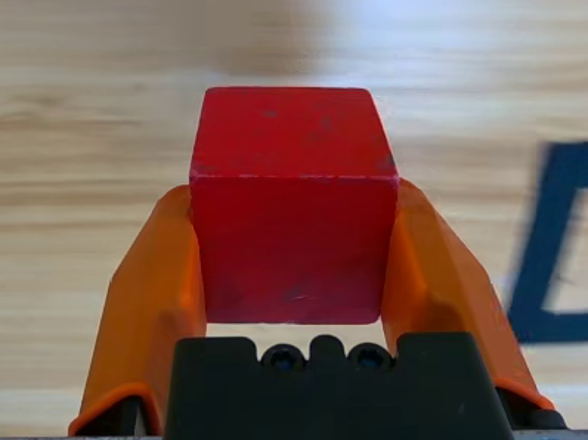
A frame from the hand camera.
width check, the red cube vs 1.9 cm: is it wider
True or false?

true

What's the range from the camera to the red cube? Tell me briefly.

Relative to the camera, the red cube sits at a depth of 11.1 cm.

